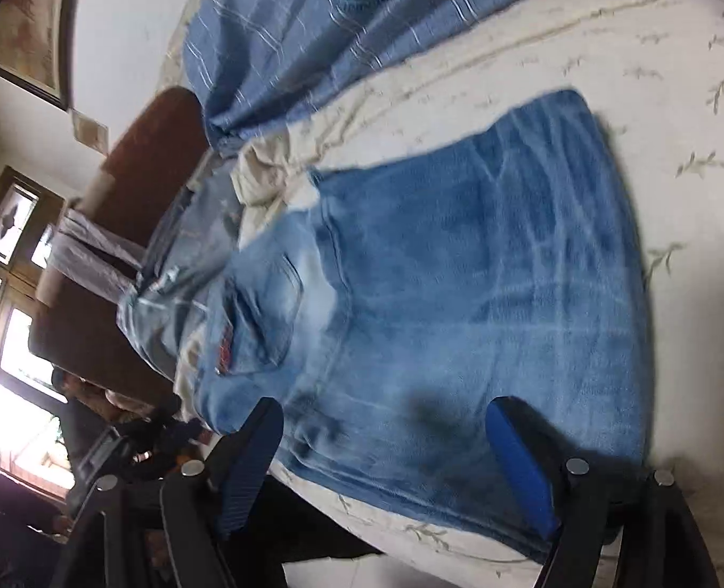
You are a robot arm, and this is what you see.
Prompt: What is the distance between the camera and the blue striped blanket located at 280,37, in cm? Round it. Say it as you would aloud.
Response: forty-four centimetres

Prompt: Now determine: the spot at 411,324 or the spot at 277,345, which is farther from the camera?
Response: the spot at 277,345

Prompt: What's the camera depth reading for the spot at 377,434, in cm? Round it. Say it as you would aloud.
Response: fourteen centimetres

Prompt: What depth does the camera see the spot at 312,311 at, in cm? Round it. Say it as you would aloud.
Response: twenty-three centimetres

